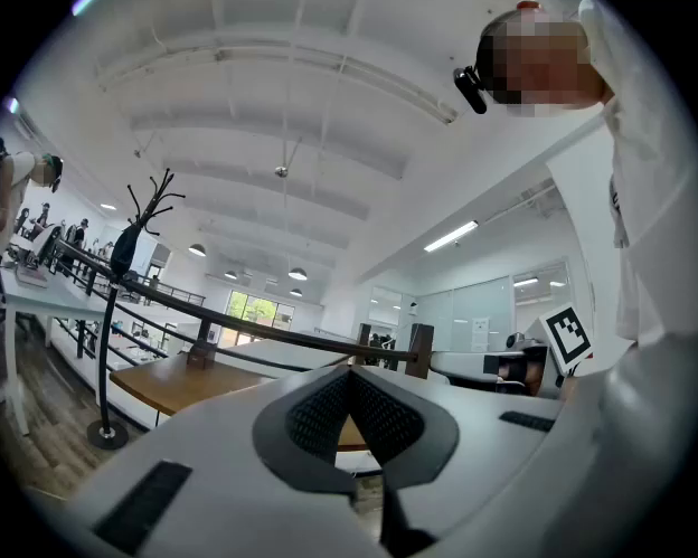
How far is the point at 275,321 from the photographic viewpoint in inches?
277.60

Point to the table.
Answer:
(175, 381)

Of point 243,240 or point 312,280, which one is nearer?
point 243,240

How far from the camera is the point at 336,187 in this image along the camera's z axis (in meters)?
3.283

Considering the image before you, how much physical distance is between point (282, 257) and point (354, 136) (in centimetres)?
525.1

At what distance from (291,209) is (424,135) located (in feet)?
10.889

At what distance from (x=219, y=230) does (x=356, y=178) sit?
5031mm

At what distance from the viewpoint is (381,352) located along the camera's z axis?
121.2 cm

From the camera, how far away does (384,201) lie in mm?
3108

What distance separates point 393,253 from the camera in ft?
7.370

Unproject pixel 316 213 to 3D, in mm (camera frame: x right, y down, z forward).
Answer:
(-819, -1652, 4032)

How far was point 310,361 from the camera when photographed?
90.57 inches

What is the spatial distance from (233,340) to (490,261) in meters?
9.913

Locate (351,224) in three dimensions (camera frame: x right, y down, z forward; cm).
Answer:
(7.4, -141.9, 426.2)

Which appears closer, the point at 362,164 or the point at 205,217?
the point at 362,164

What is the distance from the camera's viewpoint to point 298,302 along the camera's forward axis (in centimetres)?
731.4

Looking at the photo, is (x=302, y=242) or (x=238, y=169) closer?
(x=238, y=169)

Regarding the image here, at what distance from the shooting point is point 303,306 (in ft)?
24.525
